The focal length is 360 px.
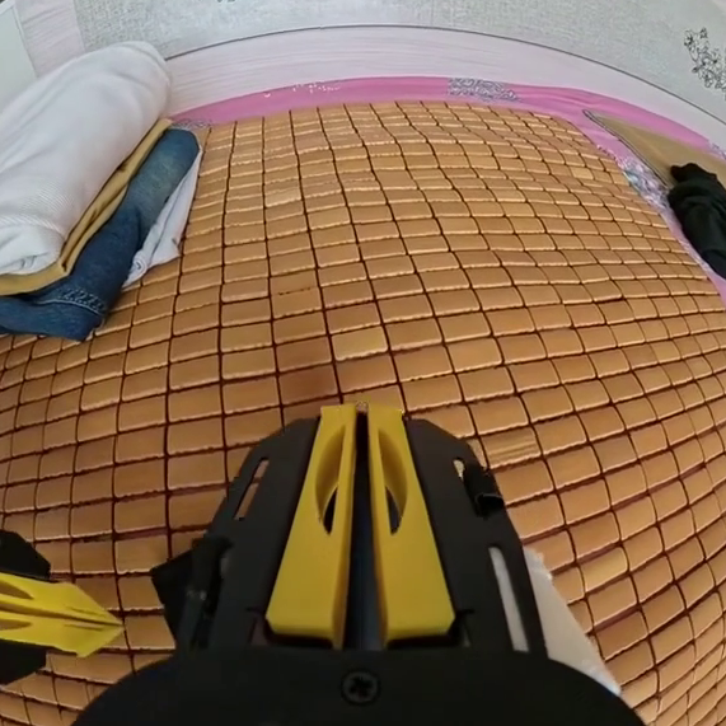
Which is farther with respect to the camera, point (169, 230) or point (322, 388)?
point (169, 230)

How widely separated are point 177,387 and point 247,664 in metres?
0.303

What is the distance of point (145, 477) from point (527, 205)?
0.543m

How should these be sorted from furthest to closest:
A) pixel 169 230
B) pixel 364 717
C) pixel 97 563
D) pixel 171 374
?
pixel 169 230 > pixel 171 374 > pixel 97 563 > pixel 364 717

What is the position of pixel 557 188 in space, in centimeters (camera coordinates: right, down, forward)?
(29.2, -27.3, 47.1)

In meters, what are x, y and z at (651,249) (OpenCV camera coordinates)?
(0.430, -0.184, 0.426)

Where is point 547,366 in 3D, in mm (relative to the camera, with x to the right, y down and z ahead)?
(175, 0, 316)

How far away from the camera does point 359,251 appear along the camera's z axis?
1.264 ft

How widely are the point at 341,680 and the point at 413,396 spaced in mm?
265

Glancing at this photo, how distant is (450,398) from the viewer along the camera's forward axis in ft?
0.978

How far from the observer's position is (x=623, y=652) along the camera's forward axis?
0.178 m

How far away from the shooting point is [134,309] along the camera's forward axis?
0.351m

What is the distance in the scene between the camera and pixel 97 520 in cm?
23.5

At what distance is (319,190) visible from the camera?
44.1cm

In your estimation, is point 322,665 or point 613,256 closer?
point 322,665

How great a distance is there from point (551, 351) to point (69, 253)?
488 millimetres

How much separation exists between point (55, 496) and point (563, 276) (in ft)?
1.898

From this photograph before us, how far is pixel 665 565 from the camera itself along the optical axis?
0.213 meters

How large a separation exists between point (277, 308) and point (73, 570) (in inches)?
12.09

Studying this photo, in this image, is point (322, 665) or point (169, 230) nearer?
point (322, 665)

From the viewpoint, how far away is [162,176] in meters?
0.383

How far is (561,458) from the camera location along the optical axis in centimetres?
27.0

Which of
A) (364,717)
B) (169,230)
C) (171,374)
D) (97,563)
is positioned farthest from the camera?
(169,230)
